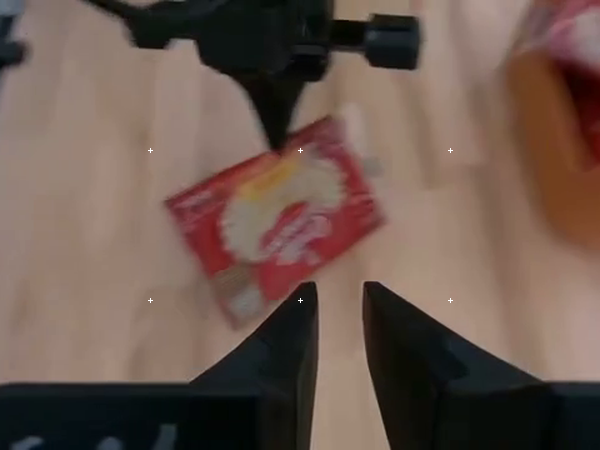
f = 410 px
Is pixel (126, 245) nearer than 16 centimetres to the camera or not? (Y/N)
N
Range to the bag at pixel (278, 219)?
30.6 centimetres
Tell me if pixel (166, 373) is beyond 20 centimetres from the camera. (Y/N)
Y
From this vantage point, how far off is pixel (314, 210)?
31.9 centimetres
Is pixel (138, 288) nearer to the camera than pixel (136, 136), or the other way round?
Pixel (138, 288)
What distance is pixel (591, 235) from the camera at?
32.7 centimetres
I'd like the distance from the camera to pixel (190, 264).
32.9 centimetres
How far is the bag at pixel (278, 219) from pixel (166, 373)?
13.9 centimetres
